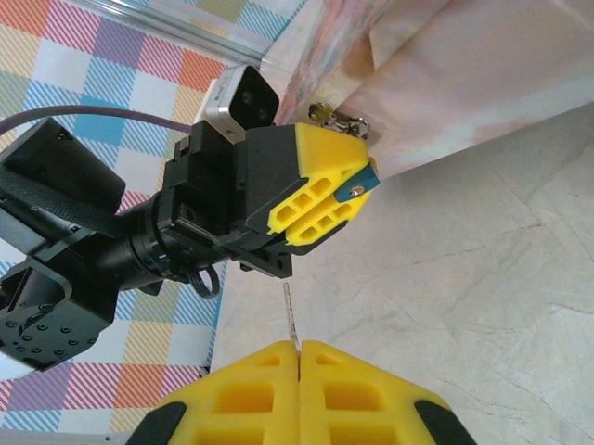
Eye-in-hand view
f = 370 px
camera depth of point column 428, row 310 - 27 cm
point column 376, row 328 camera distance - 31 cm
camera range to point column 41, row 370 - 27 cm
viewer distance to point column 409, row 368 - 27 cm
